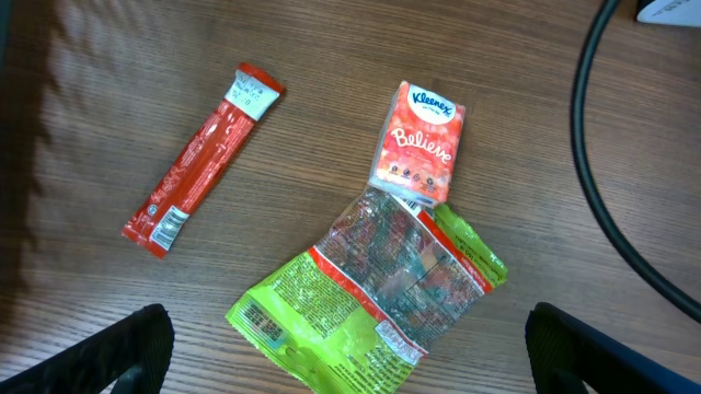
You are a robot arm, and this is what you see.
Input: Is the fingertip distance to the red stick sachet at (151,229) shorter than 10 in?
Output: yes
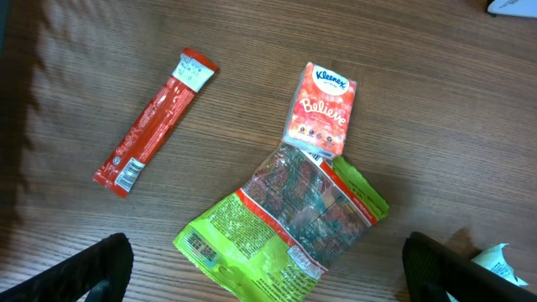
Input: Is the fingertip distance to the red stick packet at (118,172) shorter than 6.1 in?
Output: no
